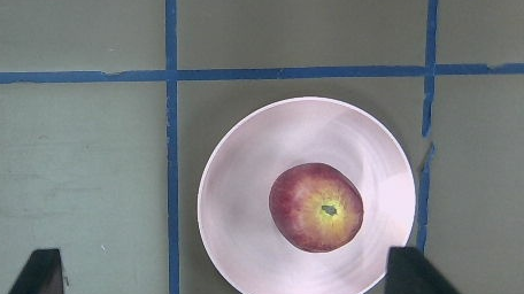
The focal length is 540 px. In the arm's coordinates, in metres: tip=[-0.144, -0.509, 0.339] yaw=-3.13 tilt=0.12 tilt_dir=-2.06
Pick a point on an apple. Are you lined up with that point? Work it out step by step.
Apple: pixel (316, 206)
Going straight down, the gripper lands at: (184, 137)
Offset right in the picture ≈ 0.103 m
Offset up in the picture ≈ -0.049 m
Picture right, in the arm's axes = (cos(yaw), sin(yaw)) = (cos(-3.13), sin(-3.13)) = (-1.000, -0.012)
Picture up, in the arm's axes = (-sin(yaw), cos(yaw)) = (0.012, -1.000)
Move = offset right × picture right + offset up × picture up = 0.103 × (-1.000, -0.012) + (-0.049) × (0.012, -1.000) = (-0.104, 0.048) m
New position = tip + move = (-0.144, -0.509) + (-0.104, 0.048) = (-0.248, -0.461) m
Distance to move = √((-0.104)² + 0.048²) = 0.115 m
Lined up (within 0.02 m)? 0.115 ≥ 0.02, so no
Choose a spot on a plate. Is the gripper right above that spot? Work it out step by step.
Plate: pixel (310, 129)
Going straight down, the gripper lands at: (184, 137)
Offset right in the picture ≈ 0.116 m
Offset up in the picture ≈ 0.007 m
Picture right, in the arm's axes = (cos(yaw), sin(yaw)) = (cos(-3.13), sin(-3.13)) = (-1.000, -0.012)
Picture up, in the arm's axes = (-sin(yaw), cos(yaw)) = (0.012, -1.000)
Move = offset right × picture right + offset up × picture up = 0.116 × (-1.000, -0.012) + 0.007 × (0.012, -1.000) = (-0.116, -0.008) m
New position = tip + move = (-0.144, -0.509) + (-0.116, -0.008) = (-0.260, -0.517) m
Distance to move = √((-0.116)² + (-0.008)²) = 0.116 m
Lined up (within 0.02 m)? 0.116 ≥ 0.02, so no
